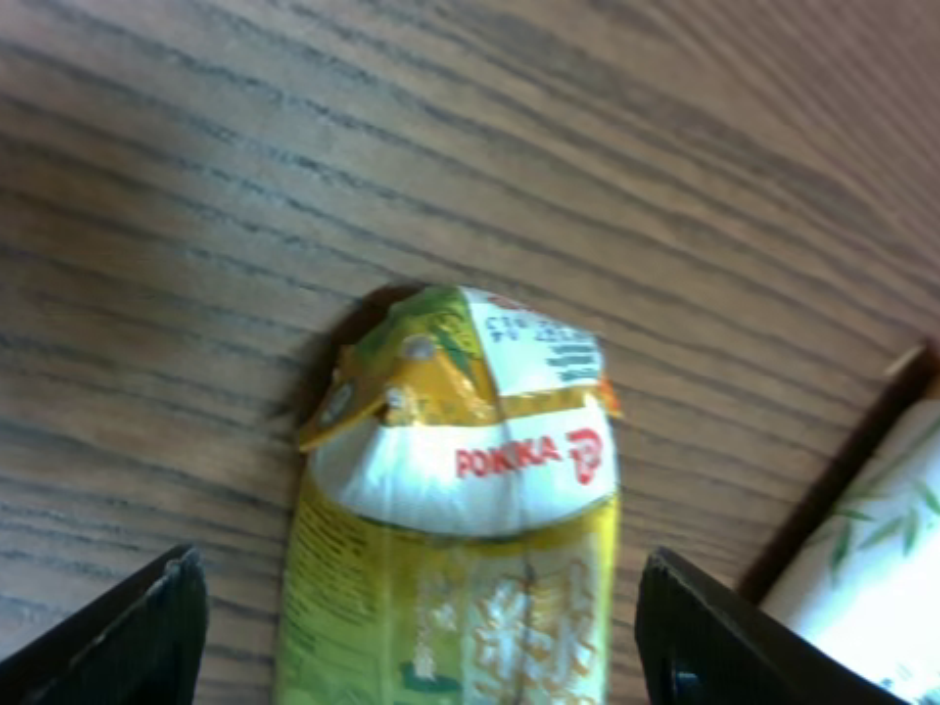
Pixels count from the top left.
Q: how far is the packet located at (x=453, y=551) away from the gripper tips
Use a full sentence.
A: From the end effector fingertips to the packet located at (x=453, y=551) it is 0.9 centimeters.
